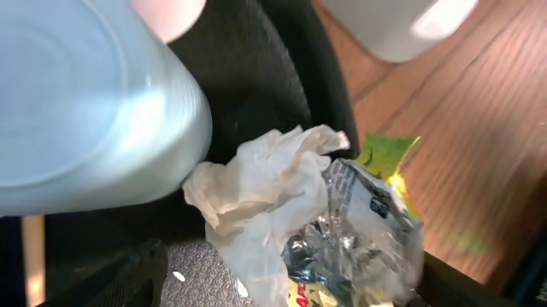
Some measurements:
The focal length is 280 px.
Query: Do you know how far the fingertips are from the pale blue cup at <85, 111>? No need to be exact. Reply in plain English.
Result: The straight-line distance between the gripper tips and the pale blue cup at <85, 111> is 7 centimeters.
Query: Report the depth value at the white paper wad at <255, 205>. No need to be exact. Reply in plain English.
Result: The z-distance from the camera to the white paper wad at <255, 205> is 12 centimeters.
